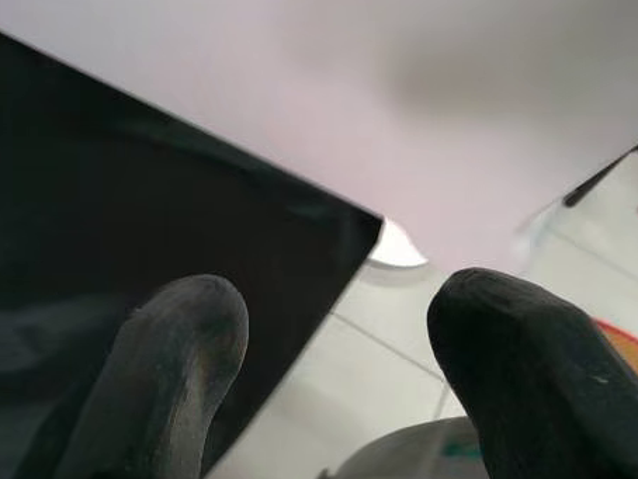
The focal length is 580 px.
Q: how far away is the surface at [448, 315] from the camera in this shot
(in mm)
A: 93 mm.
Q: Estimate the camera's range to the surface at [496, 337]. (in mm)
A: 80 mm.
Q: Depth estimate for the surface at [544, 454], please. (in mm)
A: 66 mm.
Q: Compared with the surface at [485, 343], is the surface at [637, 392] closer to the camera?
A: Yes.
